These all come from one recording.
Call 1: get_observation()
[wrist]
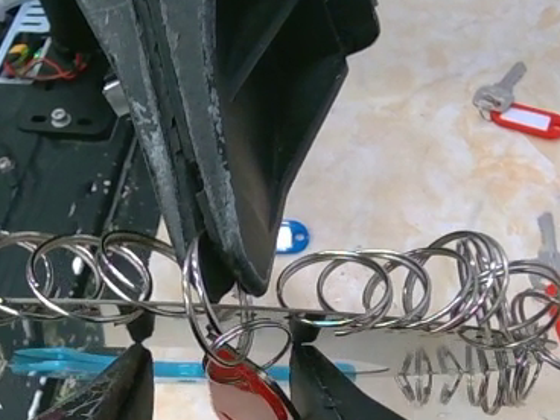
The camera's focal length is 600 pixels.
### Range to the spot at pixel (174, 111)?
104 mm

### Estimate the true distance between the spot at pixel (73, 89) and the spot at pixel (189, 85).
367 mm

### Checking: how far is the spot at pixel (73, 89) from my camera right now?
437 mm

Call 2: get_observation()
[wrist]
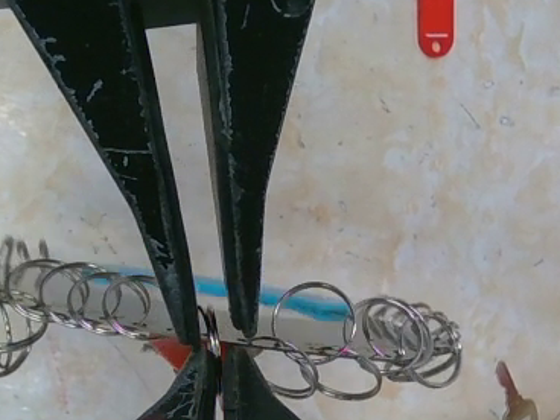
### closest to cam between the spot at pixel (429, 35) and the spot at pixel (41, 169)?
The spot at pixel (41, 169)

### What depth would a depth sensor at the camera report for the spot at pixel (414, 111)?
352 mm

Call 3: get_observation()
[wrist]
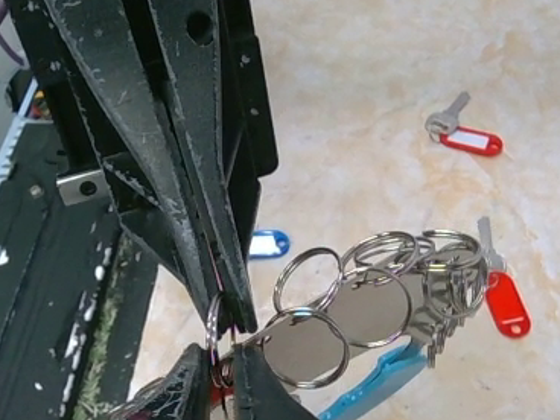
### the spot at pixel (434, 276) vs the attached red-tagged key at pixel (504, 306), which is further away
The attached red-tagged key at pixel (504, 306)

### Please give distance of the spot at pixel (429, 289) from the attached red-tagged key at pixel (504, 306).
255 mm

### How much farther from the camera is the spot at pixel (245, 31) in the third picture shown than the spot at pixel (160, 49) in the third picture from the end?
94 mm

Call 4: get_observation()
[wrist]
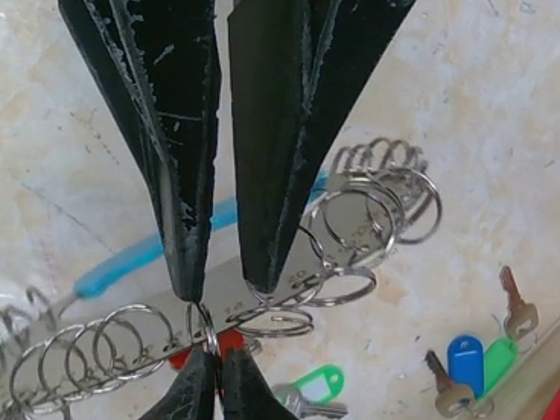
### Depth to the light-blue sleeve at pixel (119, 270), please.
295 mm

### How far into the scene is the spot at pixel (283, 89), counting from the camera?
115 mm

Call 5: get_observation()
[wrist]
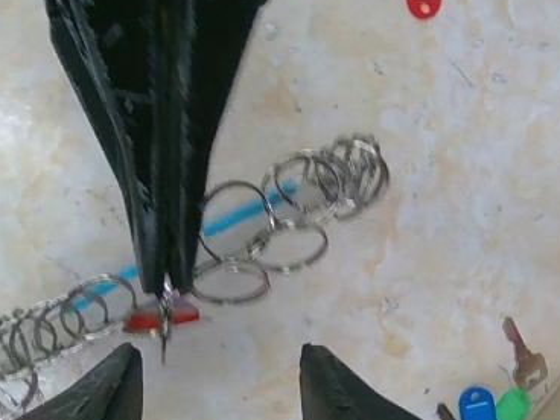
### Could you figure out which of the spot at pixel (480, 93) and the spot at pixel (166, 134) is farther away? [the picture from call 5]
The spot at pixel (480, 93)

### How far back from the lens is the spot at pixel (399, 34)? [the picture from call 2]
347 mm

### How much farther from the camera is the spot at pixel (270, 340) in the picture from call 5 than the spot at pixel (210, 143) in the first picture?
236 mm

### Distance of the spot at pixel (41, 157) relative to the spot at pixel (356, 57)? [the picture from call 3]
290 mm

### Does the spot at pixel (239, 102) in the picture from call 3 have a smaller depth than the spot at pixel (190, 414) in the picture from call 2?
No

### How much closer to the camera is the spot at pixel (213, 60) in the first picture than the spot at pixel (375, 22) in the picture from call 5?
250 mm

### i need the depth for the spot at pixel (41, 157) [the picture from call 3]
505 mm

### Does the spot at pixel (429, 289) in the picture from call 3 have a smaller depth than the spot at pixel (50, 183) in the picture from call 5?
Yes

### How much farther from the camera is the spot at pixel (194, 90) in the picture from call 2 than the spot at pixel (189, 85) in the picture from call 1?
210 mm

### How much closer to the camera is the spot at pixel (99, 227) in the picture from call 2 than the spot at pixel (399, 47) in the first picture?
160 mm

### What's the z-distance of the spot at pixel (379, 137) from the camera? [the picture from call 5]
356 mm

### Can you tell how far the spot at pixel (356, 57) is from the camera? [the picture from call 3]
555 mm

